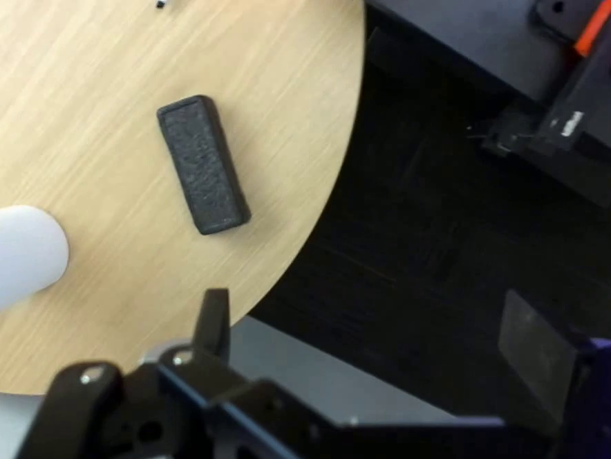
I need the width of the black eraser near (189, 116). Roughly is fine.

5 cm

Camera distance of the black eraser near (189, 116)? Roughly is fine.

45 cm

